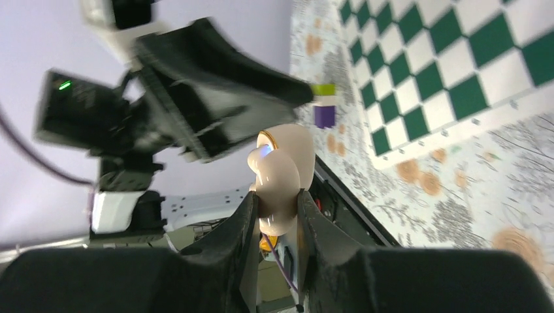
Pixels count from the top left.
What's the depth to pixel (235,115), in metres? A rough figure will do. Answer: 0.20
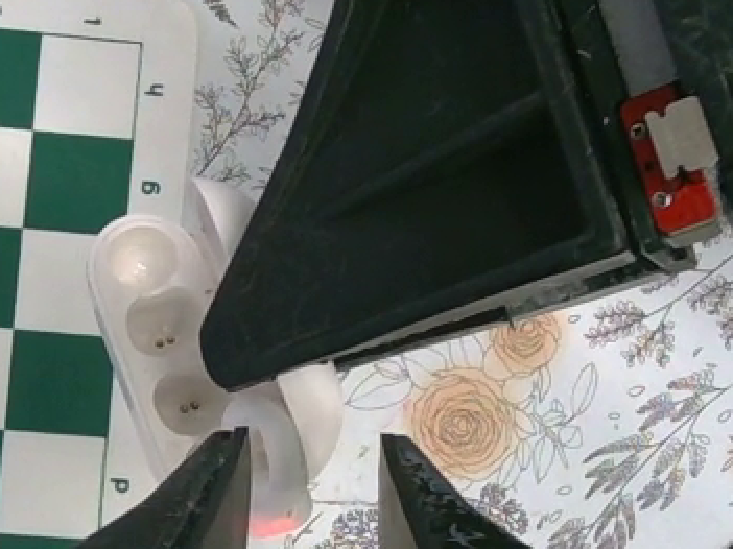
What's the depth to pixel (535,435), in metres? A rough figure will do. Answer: 0.34
